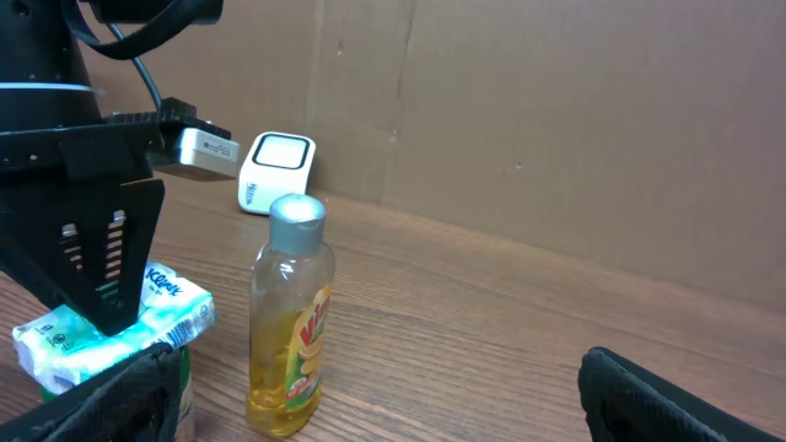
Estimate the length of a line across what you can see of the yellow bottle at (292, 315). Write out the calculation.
Real span ≈ 4.4 cm
Endpoints: (251, 311), (325, 319)
Span in the image = √((325 − 251)² + (319 − 311)²) = 74 px
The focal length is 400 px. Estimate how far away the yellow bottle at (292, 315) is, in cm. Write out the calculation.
Distance = focal length × real span ÷ span in the image = 400 × 4.4 ÷ 74 = 23.8 cm
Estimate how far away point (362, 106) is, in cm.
61.0
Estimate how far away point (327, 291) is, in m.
0.24
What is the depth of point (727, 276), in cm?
56.2
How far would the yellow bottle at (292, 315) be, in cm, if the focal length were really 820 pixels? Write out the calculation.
Distance = focal length × real span ÷ span in the image = 820 × 4.4 ÷ 74 = 48.8 cm
